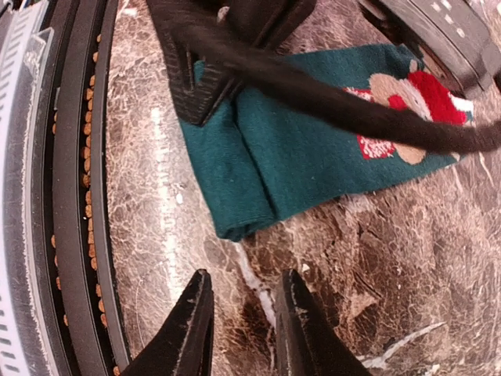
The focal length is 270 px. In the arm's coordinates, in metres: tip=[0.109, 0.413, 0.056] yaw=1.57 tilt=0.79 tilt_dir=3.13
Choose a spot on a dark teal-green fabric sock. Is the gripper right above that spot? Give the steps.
Dark teal-green fabric sock: pixel (268, 162)
Where the gripper would land: (245, 268)
Error right in the image ≈ 0.011 m
Error up in the image ≈ 0.049 m
Image right, in the arm's axes = (cos(yaw), sin(yaw)) = (cos(1.57), sin(1.57)) = (0.001, 1.000)
Image up, in the arm's axes = (-sin(yaw), cos(yaw)) = (-1.000, 0.001)
Move = error right × image right + error up × image up = 0.011 × (0.001, 1.000) + 0.049 × (-1.000, 0.001) = (-0.049, 0.011) m
Goal = tip + move = (0.109, 0.413) + (-0.049, 0.011) = (0.060, 0.424) m
Length of the move = √((-0.049)² + 0.011²) = 0.050 m
Lined up (within 0.02 m)? 0.050 ≥ 0.02, so no
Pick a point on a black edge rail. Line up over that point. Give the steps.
Black edge rail: pixel (98, 135)
Where the gripper would land: (245, 268)
Error right in the image ≈ -0.086 m
Error up in the image ≈ 0.071 m
Image right, in the arm's axes = (cos(yaw), sin(yaw)) = (cos(1.57), sin(1.57)) = (0.001, 1.000)
Image up, in the arm's axes = (-sin(yaw), cos(yaw)) = (-1.000, 0.001)
Move = error right × image right + error up × image up = -0.086 × (0.001, 1.000) + 0.071 × (-1.000, 0.001) = (-0.071, -0.086) m
Goal = tip + move = (0.109, 0.413) + (-0.071, -0.086) = (0.038, 0.327) m
Length of the move = √((-0.071)² + (-0.086)²) = 0.112 m
Already lined up (within 0.02 m)? 0.112 ≥ 0.02, so no
